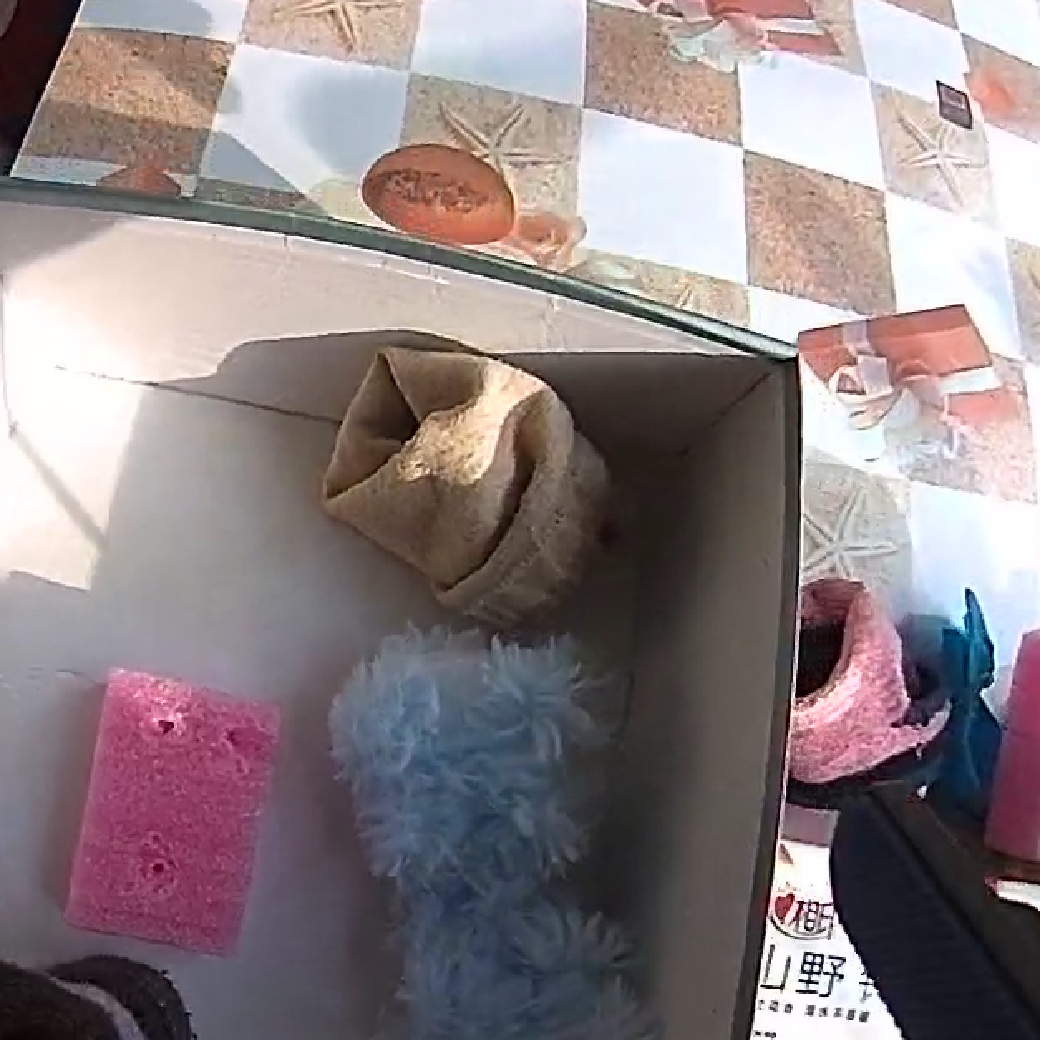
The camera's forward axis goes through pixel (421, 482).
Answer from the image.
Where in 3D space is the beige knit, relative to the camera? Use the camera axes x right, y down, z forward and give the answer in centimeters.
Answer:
(1.6, -0.7, 24.8)
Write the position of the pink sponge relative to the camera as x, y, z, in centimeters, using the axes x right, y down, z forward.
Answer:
(-5.9, 8.0, 24.7)
